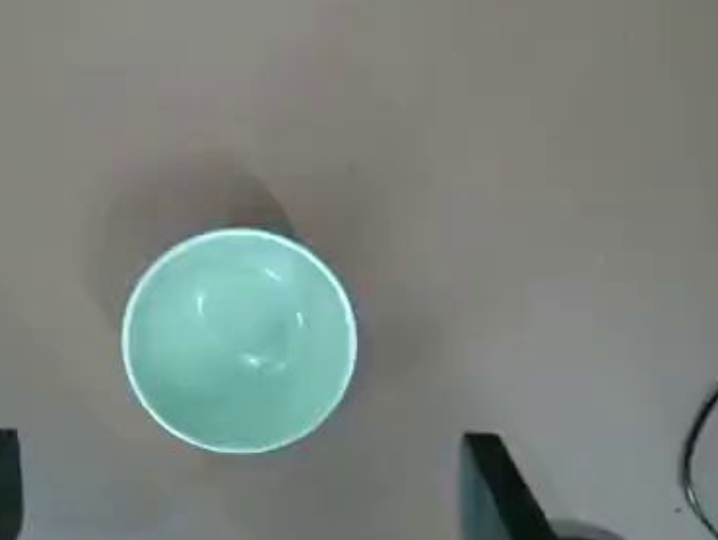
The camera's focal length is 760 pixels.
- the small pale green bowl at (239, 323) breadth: 121mm
